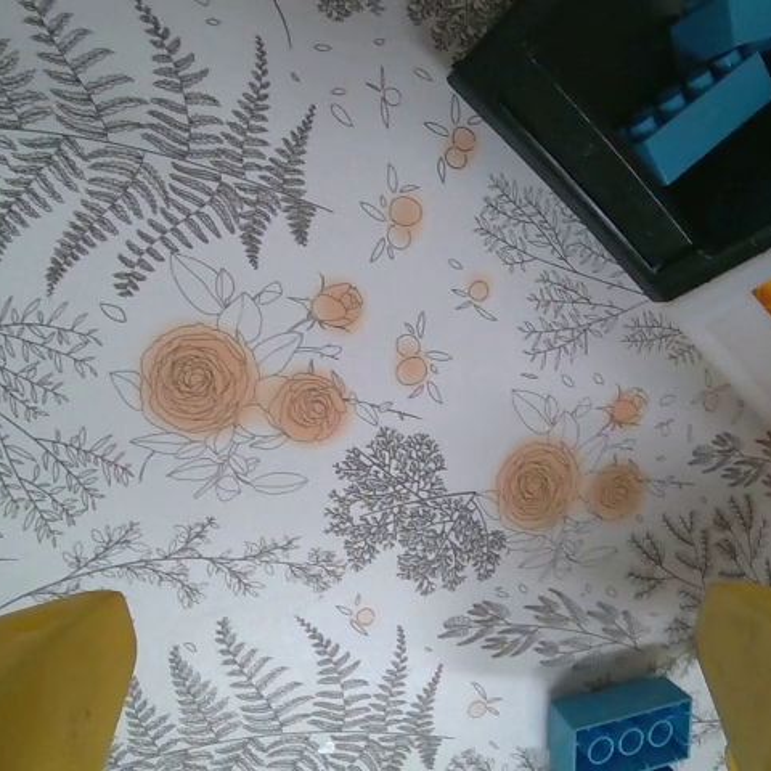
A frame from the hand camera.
**left or right of the gripper, the blue plastic lego brick located at (694, 116)?**
right

**What advance is still needed to bring the fingertips level with the blue plastic lego brick located at (694, 116), in cm?**
18.5

**In this wrist-cam shot, should you move up or down to point straight at the blue plastic lego brick located at (694, 116)?**
up

